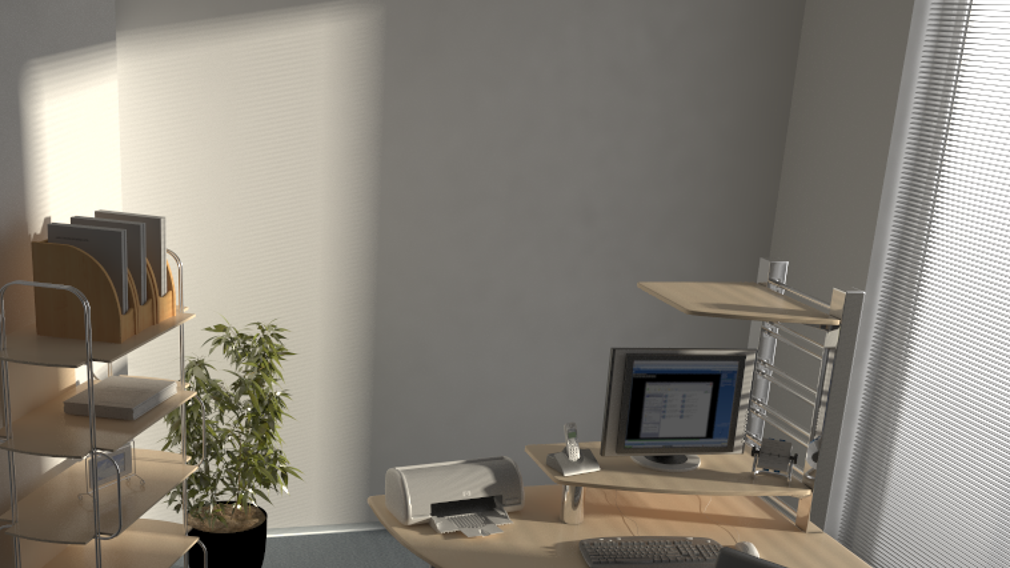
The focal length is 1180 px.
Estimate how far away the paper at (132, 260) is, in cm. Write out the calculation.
Edge pixels: (72, 216), (145, 301)
Physical size ≈ 32.2 cm
Size in pixels = √((145 − 72)² + (301 − 216)²) = 112 px
Distance from the camera = focal length × physical size / size in pixels = 1180 × 32.2 / 112 = 339.2 cm
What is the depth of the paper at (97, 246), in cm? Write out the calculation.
Edge pixels: (48, 224), (126, 299)
Physical size ≈ 29.9 cm
Size in pixels = √((126 − 48)² + (299 − 224)²) = 108 px
Distance from the camera = focal length × physical size / size in pixels = 1180 × 29.9 / 108 = 326.7 cm
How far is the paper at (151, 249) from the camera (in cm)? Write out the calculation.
Edge pixels: (98, 209), (166, 290)
Physical size ≈ 31.3 cm
Size in pixels = √((166 − 98)² + (290 − 209)²) = 106 px
Distance from the camera = focal length × physical size / size in pixels = 1180 × 31.3 / 106 = 348.4 cm
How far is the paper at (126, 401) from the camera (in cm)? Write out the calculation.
Edge pixels: (79, 386), (174, 394)
Physical size ≈ 28.6 cm
Size in pixels = √((174 − 79)² + (394 − 386)²) = 95 px
Distance from the camera = focal length × physical size / size in pixels = 1180 × 28.6 / 95 = 355.2 cm
